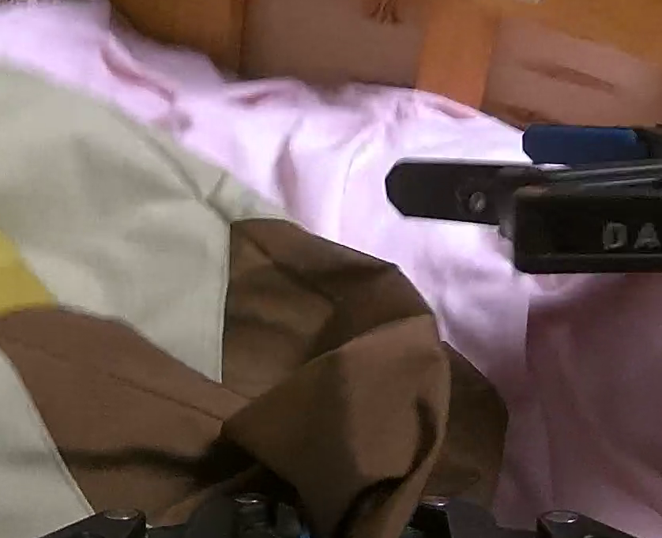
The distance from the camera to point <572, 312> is 204 mm.
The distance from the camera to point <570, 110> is 377 mm.
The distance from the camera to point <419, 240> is 233 mm.
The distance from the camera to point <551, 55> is 360 mm.
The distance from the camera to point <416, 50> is 384 mm.
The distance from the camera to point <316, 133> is 292 mm.
